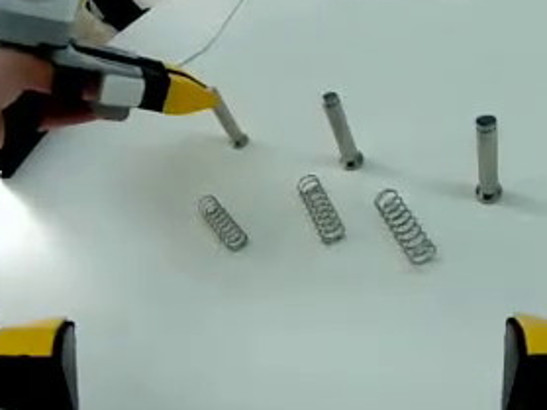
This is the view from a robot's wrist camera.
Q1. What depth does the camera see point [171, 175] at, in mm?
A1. Approx. 365 mm.

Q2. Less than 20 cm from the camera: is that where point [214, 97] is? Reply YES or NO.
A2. NO.

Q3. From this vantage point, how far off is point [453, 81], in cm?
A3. Approx. 30.1 cm.

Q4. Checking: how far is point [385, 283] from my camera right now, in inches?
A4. Approx. 8.6 in.

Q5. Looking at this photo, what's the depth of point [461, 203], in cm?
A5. Approx. 23.0 cm.

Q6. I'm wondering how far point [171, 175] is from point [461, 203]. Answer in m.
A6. Approx. 0.246 m.

